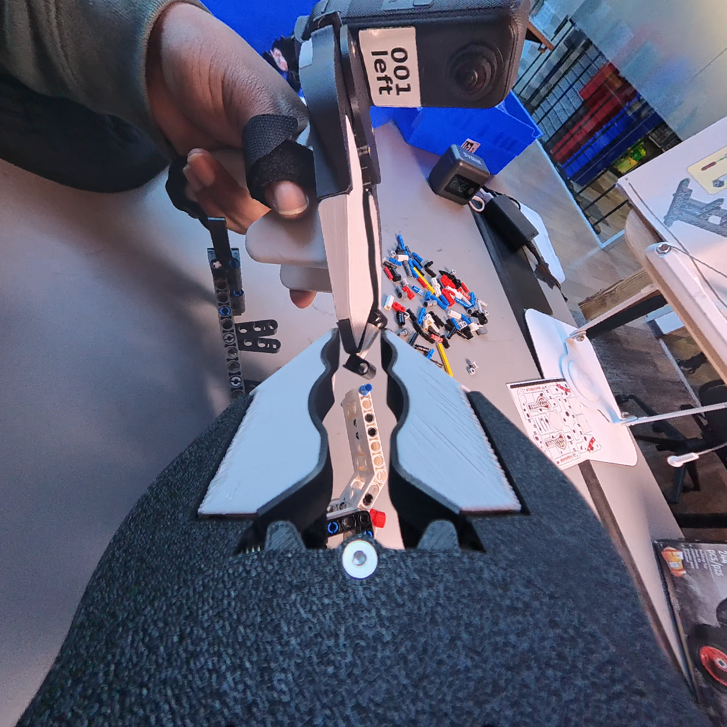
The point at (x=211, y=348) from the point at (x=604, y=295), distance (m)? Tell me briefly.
It's about 2.761 metres.
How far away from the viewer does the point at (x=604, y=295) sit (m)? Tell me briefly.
It's 2.210 metres away.
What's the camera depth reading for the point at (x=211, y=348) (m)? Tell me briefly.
That's 0.221 metres.
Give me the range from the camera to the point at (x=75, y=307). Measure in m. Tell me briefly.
The point at (x=75, y=307) sits about 0.192 metres away.
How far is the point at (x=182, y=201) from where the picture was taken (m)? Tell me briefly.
Maybe 0.186 metres.
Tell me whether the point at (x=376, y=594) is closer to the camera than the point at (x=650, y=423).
yep
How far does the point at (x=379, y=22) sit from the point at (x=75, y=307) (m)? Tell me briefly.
That's roughly 0.235 metres.
